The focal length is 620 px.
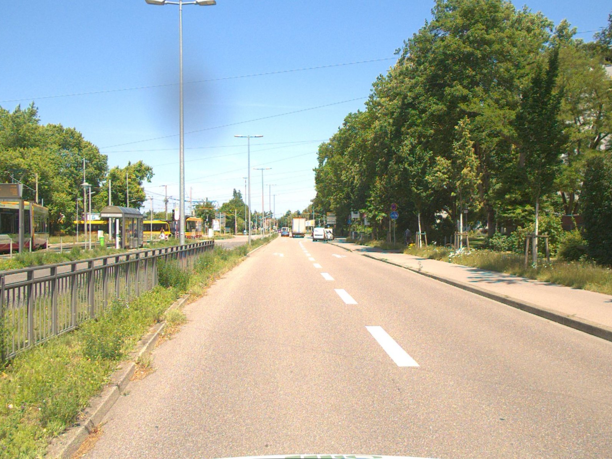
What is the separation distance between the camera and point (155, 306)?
1061 centimetres

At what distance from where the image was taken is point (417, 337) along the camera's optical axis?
29.6ft

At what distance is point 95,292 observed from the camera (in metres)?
9.03

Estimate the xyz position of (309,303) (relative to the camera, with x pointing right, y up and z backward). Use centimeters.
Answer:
(7, -146, -1279)

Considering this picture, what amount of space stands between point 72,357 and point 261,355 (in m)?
2.14

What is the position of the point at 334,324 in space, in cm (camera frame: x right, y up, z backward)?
(46, -147, -1000)

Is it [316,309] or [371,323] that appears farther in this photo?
[316,309]

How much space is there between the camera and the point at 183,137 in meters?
20.4

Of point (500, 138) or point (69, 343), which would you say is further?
point (500, 138)

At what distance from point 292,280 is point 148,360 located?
11687 millimetres

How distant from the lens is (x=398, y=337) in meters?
8.93

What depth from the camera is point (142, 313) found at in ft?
31.7

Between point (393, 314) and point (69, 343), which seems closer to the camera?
point (69, 343)

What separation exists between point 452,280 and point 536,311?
20.4 ft

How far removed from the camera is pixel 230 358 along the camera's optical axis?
7.22 meters

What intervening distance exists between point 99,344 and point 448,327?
5.50 metres

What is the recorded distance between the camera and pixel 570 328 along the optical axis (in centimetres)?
1013

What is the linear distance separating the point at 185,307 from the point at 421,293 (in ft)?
19.7

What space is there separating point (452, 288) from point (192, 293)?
23.3 feet

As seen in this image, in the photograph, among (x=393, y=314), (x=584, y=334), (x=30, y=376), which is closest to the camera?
(x=30, y=376)

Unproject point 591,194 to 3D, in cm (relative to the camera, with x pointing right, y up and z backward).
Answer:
(1093, 128, -2370)

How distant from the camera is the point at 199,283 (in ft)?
49.6

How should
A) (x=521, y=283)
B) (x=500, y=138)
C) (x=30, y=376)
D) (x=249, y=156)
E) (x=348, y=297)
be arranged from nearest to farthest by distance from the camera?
(x=30, y=376), (x=348, y=297), (x=521, y=283), (x=500, y=138), (x=249, y=156)
